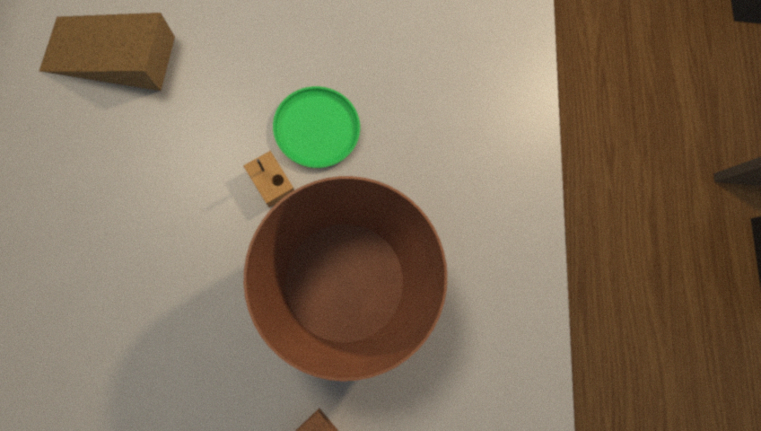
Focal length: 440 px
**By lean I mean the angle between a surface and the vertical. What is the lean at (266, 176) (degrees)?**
89°.

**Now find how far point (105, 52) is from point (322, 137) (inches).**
13.9in.

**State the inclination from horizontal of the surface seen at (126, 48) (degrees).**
18°.

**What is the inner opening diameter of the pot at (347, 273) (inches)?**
9.2in.

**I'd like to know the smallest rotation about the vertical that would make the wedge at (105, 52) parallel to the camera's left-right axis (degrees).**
7°.

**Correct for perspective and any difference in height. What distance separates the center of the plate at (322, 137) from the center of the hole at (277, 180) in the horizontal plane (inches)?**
4.4in.

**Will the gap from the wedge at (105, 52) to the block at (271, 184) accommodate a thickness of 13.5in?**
No.

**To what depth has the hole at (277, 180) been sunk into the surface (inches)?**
0.9in.

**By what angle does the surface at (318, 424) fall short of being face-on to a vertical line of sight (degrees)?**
14°.

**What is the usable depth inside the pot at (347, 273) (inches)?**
6.2in.

